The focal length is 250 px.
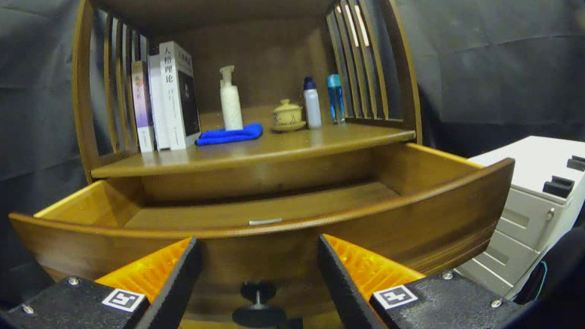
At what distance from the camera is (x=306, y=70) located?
649 millimetres

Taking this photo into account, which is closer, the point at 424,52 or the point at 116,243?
the point at 116,243

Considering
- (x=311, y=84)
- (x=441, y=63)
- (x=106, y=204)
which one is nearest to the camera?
(x=106, y=204)

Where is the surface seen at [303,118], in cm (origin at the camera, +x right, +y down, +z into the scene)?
(2.8, -13.0, 59.9)

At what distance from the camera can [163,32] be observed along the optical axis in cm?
52.2

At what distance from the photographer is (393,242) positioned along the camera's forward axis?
0.556ft

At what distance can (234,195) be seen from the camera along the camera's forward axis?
46.3cm

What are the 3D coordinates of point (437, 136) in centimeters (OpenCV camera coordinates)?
(73.3, -13.0, 107.9)

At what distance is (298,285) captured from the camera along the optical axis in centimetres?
16.6

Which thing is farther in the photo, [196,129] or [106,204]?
[196,129]

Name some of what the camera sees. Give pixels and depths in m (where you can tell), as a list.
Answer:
- drawer [265, 225]
- small lidded pot [289, 115]: 0.551 m
- white pump bottle [230, 100]: 0.534 m
- blue cloth [230, 136]: 0.508 m
- knob [258, 302]

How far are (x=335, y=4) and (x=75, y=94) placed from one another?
62.9 cm

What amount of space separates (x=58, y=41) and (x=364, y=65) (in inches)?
46.99

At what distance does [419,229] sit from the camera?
0.17 metres

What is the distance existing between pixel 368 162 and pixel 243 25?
535mm

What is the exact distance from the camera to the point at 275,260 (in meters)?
0.16

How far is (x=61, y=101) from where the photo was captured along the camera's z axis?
621 mm

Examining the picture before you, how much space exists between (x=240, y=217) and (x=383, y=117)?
0.34 metres
